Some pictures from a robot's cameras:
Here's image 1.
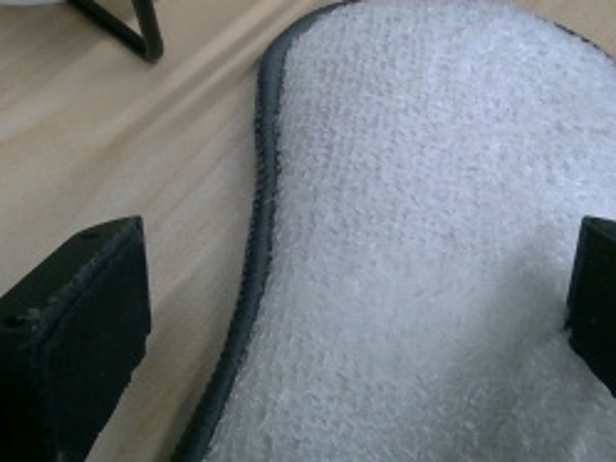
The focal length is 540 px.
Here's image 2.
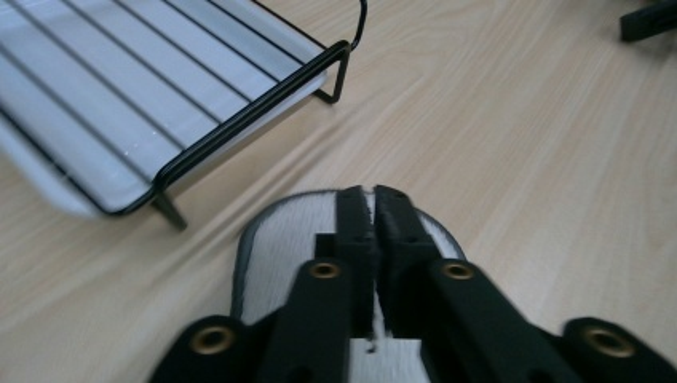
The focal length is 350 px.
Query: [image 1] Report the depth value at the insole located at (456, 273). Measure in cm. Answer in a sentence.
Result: The distance from the camera to the insole located at (456, 273) is 10.2 cm.
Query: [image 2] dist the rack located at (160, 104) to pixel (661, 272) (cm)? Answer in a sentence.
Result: Measured point to point, the rack located at (160, 104) and pixel (661, 272) are 27.5 cm apart.
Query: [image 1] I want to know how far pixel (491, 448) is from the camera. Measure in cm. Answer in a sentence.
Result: As far as I can tell, pixel (491, 448) is 9.0 cm from the camera.
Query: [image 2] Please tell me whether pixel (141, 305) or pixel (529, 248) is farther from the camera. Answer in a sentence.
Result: Of pixel (141, 305) and pixel (529, 248), the one with the larger depth is pixel (529, 248).
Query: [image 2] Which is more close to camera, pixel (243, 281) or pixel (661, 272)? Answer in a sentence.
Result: Of the two, pixel (243, 281) and pixel (661, 272), the one nearest the camera is pixel (243, 281).
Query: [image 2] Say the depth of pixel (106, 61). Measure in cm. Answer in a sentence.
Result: From the lens, pixel (106, 61) is about 18.9 cm away.
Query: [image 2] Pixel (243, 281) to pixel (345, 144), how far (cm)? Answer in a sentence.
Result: Pixel (345, 144) lies at a distance from pixel (243, 281) of about 9.3 cm.
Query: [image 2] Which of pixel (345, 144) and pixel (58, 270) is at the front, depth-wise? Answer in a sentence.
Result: Looking at pixel (345, 144) and pixel (58, 270), the camera sits closer to pixel (58, 270).
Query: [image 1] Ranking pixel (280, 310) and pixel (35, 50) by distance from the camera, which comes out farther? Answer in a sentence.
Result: For pixel (280, 310) versus pixel (35, 50), the deeper object is pixel (35, 50).
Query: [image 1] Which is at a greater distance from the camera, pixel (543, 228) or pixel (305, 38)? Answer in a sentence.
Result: Measured from the camera, the farther of pixel (543, 228) and pixel (305, 38) is pixel (305, 38).
